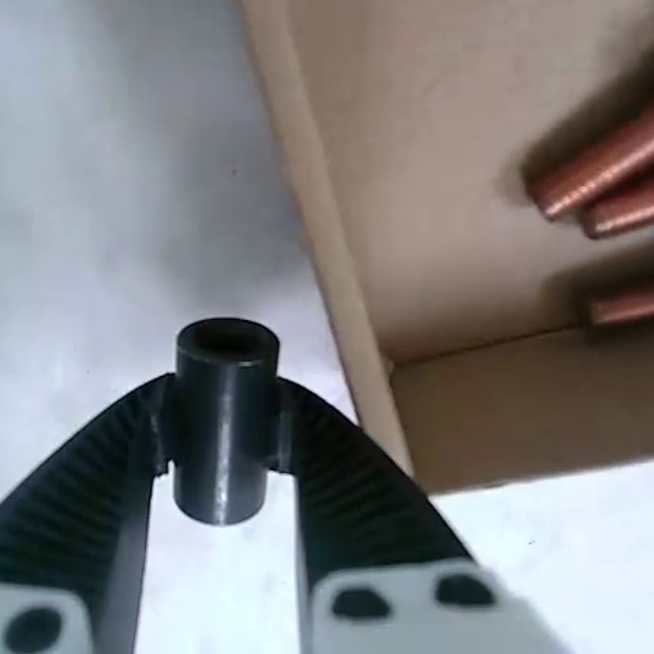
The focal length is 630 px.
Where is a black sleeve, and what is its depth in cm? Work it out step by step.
Location: (224, 439)
Edges: (222, 317), (222, 525)
Span in pixels = 525 − 317 = 208 px
Actual span ≈ 4.1 cm
Distance = focal length × actual span ÷ span in pixels = 630 × 4.1 ÷ 208 = 12.4 cm
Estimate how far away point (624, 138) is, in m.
0.121
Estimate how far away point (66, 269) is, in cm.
14.2
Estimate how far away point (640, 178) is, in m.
0.126
